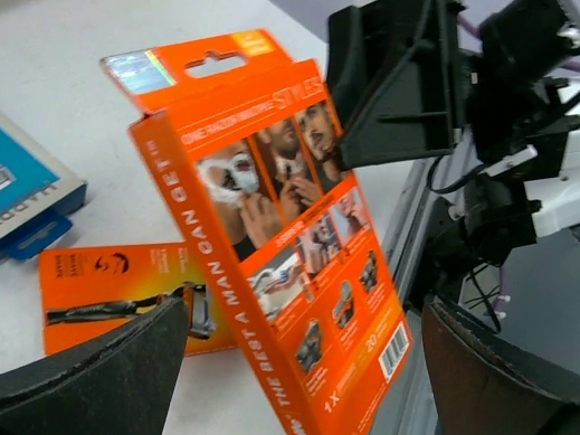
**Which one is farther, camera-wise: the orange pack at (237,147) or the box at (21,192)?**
box

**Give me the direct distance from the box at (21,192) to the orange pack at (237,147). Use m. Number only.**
0.265

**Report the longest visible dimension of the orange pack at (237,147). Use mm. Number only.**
194

